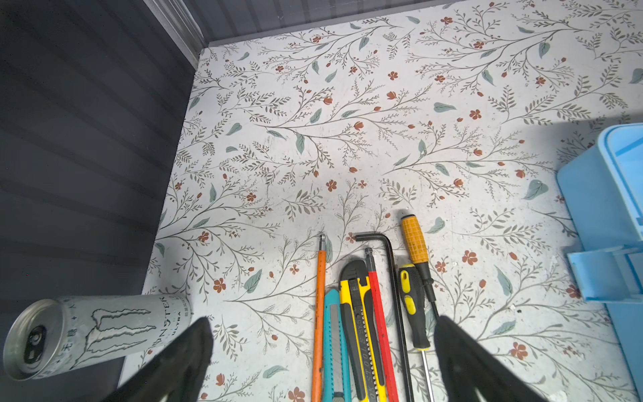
Camera's-eye view: which sideways move, right or left, would risk hitting the yellow utility knife at x=359, y=330? -> Right
A guess about which side of the yellow utility knife at x=359, y=330 the silver can at x=94, y=334 is on turned out correct. Which side was guessed, left or right? -> Left
